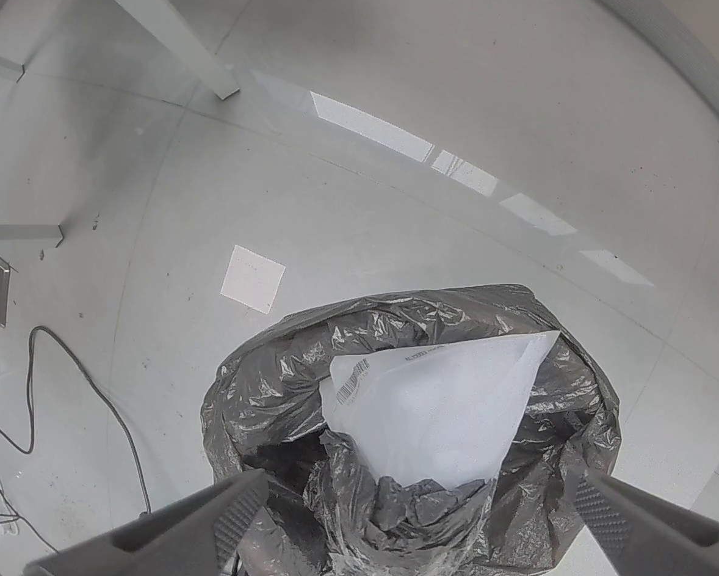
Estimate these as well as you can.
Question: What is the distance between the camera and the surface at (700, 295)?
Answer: 36.2 cm

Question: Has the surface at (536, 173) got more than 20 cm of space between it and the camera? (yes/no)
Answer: yes

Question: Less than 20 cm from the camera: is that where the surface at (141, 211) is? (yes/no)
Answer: no

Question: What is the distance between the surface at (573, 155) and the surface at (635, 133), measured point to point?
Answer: 13.5 cm

